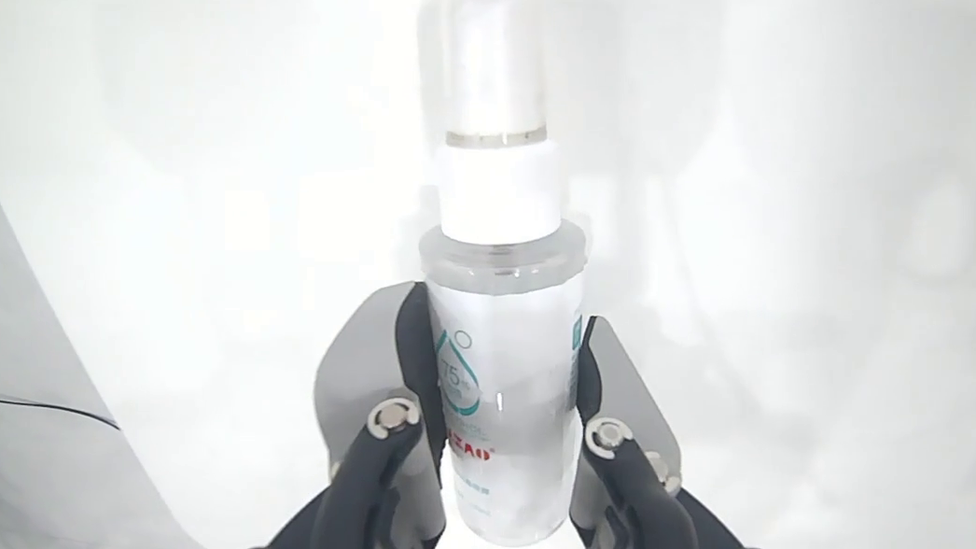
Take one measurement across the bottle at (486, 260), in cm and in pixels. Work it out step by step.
Physical span ≈ 3.7 cm
Edges: (423, 270), (585, 246)
Apparent span = √((585 - 423)² + (270 - 246)²) = 164 px
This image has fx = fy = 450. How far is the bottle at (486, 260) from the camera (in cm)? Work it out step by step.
Depth = focal length · physical span / apparent span = 450 · 3.7 / 164 = 10.2 cm
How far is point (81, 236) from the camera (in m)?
0.128
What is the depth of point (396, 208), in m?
0.120
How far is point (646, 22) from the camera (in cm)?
9.6
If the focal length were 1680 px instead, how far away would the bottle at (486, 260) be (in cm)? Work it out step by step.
Depth = focal length · physical span / apparent span = 1680 · 3.7 / 164 = 37.9 cm
